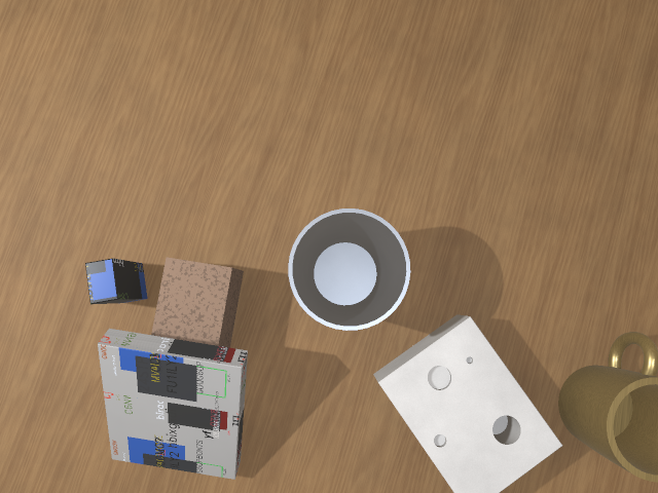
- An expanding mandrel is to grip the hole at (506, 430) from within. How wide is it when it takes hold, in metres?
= 0.023
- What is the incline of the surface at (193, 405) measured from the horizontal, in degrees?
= 35
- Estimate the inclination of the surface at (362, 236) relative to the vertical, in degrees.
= 9
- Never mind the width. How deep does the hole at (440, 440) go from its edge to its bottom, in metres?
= 0.004
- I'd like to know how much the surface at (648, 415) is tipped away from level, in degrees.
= 88
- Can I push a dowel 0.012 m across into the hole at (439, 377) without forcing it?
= yes
